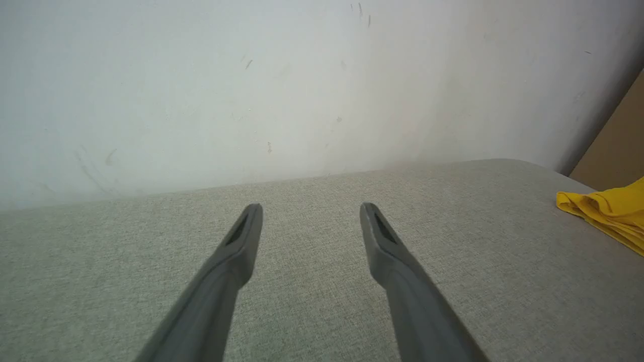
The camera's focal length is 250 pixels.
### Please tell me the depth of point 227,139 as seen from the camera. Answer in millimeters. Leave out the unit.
399

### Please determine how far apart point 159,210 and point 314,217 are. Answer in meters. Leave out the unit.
0.158

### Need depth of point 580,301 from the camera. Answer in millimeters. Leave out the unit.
176

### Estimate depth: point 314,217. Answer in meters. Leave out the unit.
0.245

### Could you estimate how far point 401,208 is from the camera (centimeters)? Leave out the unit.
26.4

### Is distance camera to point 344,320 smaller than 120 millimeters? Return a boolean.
False

